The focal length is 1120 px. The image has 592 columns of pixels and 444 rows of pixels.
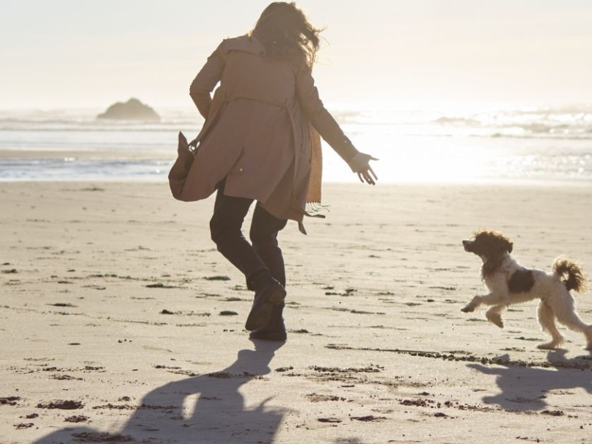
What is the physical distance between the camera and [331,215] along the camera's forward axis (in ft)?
48.0

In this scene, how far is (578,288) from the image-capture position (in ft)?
20.7

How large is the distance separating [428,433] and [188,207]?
11510 mm

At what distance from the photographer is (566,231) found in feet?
42.8

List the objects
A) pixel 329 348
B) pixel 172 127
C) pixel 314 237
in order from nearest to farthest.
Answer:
pixel 329 348, pixel 314 237, pixel 172 127

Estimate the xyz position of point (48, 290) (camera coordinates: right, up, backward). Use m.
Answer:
(-1.69, -0.47, -7.86)

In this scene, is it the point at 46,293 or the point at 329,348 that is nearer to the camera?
the point at 329,348

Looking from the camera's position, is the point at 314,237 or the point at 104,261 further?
the point at 314,237

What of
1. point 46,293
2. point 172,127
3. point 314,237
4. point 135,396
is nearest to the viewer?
point 135,396

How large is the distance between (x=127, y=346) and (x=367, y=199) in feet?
37.8

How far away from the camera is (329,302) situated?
24.9 ft

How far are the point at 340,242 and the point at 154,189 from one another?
308 inches

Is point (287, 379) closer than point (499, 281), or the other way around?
point (287, 379)

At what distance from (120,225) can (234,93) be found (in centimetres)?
704

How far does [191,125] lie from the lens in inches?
3095

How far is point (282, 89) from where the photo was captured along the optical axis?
20.1ft

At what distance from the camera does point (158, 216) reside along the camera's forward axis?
552 inches

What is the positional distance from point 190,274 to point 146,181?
40.4ft

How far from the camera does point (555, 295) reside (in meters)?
6.19

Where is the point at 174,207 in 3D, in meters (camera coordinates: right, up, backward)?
(-1.63, 0.21, -15.33)

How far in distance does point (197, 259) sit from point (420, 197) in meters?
8.61

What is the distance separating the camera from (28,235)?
1163 cm

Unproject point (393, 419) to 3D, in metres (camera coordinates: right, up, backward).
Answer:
(0.39, -0.78, -4.47)
